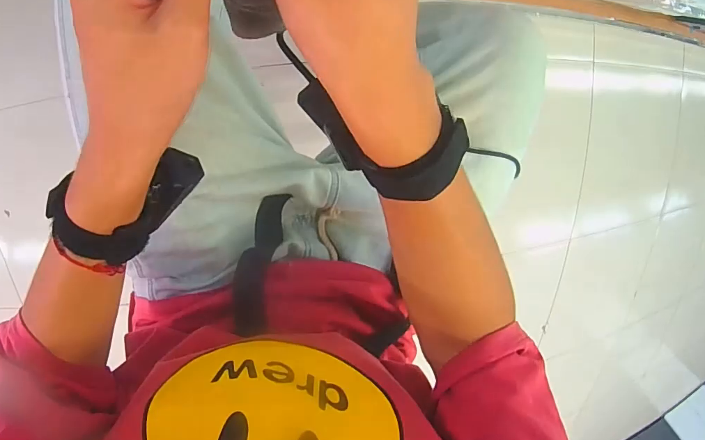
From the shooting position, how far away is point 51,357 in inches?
9.55

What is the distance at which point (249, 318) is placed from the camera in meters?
0.40

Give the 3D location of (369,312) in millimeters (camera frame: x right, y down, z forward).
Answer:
(20, 103, 475)

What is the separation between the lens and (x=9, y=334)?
239 millimetres

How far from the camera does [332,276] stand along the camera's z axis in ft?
1.54

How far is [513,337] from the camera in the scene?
1.000ft

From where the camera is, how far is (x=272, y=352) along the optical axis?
336 mm

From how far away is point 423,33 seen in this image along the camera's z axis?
22.45 inches

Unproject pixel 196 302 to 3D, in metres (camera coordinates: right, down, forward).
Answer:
(-0.163, 0.090, 0.428)

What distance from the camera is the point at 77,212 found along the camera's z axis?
7.87 inches

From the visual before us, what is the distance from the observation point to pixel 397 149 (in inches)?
8.55
